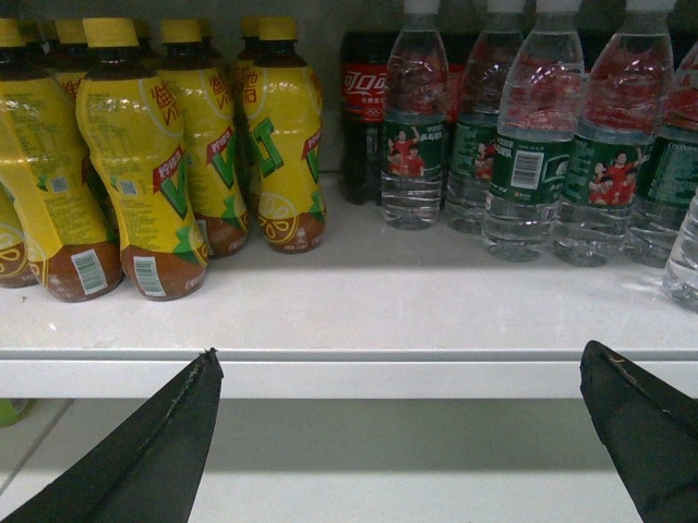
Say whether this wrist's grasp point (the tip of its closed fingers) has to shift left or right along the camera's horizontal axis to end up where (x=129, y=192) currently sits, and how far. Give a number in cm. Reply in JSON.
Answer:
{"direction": "left", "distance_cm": 17.0}

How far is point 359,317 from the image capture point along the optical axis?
34.6 centimetres

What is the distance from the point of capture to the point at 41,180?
1.003 ft

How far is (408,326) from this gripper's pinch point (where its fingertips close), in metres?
0.239

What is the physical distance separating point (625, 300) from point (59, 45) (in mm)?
505

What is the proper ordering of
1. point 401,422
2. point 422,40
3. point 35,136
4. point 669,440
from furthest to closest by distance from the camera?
point 401,422 > point 422,40 > point 35,136 > point 669,440

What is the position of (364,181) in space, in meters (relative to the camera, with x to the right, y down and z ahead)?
(0.008, -0.106, 0.518)

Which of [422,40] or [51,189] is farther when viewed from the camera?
[422,40]

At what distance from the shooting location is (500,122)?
37.6 cm

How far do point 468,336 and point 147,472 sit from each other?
0.923ft

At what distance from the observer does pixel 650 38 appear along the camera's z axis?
0.326m

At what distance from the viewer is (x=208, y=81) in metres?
0.351

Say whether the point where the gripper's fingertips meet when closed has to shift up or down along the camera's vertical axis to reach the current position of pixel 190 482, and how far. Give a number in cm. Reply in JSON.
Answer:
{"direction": "down", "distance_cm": 1.9}

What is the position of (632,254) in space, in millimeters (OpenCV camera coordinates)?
(262, -16, 417)

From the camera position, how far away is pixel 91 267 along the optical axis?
1.140ft

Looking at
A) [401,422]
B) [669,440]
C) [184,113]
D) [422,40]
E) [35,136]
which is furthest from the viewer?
[401,422]

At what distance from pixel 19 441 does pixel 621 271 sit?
2.337 feet

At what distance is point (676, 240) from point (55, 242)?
492 mm

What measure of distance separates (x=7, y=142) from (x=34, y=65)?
57mm

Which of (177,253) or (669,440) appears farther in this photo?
(177,253)

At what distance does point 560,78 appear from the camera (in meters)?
0.344

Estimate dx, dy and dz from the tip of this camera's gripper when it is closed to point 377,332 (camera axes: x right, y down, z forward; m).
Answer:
(0.006, 0.024, 0.229)

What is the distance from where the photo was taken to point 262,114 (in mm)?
357

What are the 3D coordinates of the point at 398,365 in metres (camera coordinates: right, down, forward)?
(0.028, 0.066, 0.307)

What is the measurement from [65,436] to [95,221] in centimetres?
36.1

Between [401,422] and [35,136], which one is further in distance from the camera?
[401,422]

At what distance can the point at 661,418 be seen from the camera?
0.253 feet
